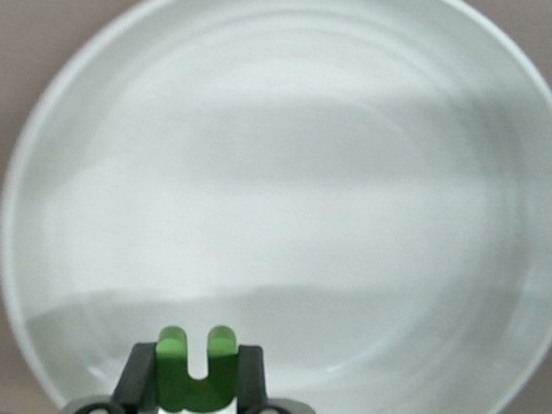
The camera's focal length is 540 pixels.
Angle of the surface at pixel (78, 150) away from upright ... 54 deg
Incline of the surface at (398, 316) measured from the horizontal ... 5 deg
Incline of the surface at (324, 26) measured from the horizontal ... 30 deg
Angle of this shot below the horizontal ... 71 deg
